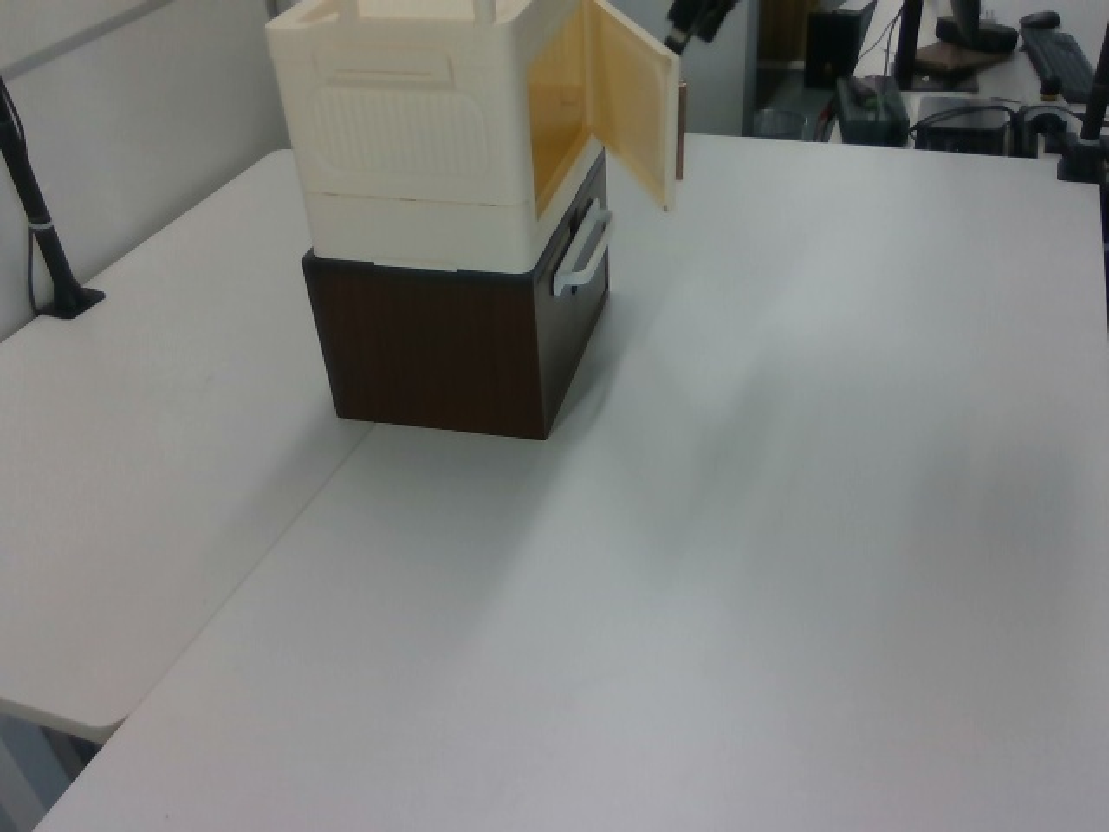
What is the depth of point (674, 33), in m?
1.060
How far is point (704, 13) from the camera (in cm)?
104.6
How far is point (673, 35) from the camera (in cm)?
106.2
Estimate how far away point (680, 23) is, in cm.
103.4
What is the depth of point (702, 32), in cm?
114.8
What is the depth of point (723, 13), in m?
1.127
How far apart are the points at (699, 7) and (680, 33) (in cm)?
4.2
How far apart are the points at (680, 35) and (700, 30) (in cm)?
9.7
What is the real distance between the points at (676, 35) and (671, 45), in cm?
1.1
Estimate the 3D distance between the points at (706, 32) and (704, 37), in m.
0.006
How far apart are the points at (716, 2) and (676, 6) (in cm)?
4.6
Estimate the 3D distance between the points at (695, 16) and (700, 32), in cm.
13.0
